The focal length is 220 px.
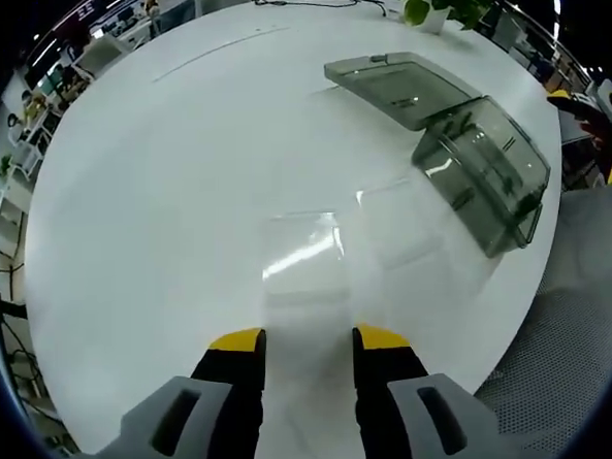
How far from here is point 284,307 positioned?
12.7 cm

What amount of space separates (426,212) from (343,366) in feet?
0.410

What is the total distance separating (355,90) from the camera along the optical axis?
164 millimetres

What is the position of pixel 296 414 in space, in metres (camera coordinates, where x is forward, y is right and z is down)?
(0.102, -0.006, 0.118)

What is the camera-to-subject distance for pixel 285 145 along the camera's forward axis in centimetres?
17.1

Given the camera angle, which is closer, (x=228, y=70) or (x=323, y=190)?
(x=323, y=190)

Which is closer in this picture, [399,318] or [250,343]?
[250,343]

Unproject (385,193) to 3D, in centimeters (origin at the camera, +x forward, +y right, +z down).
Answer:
(15.4, 6.0, -2.7)

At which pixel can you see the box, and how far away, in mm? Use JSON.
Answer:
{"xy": [483, 168], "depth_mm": 165}

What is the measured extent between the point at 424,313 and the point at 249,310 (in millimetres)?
116

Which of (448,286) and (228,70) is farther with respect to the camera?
(228,70)

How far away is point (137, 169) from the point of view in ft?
0.560

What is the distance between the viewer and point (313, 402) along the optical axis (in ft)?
0.344

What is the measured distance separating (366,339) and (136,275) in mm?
171

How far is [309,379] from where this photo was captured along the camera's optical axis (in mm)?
111

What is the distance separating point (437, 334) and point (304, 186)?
14.4cm

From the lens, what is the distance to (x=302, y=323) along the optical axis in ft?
0.406

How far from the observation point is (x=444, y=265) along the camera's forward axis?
134mm
